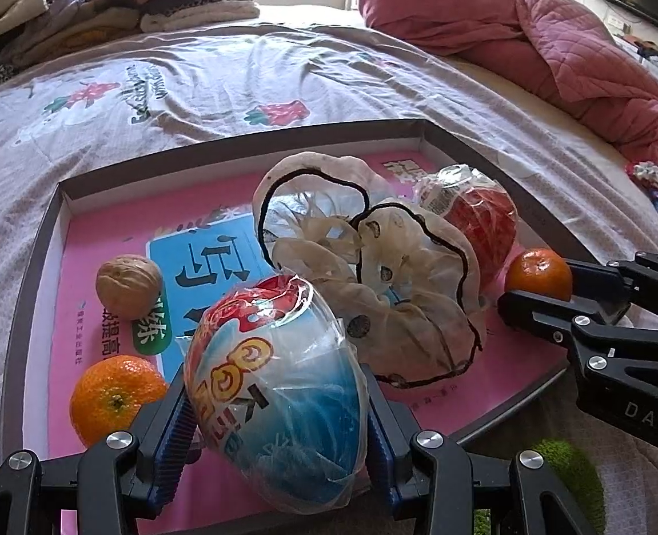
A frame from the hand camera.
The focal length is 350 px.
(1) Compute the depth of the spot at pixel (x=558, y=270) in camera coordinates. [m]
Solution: 0.152 metres
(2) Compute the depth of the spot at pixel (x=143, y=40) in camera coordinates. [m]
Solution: 0.560 metres
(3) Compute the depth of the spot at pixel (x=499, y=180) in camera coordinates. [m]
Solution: 0.235 metres
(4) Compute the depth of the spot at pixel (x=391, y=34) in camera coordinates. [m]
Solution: 0.684 metres
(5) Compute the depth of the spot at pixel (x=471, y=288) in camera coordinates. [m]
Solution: 0.142 metres
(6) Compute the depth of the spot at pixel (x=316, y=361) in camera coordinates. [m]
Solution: 0.081 metres
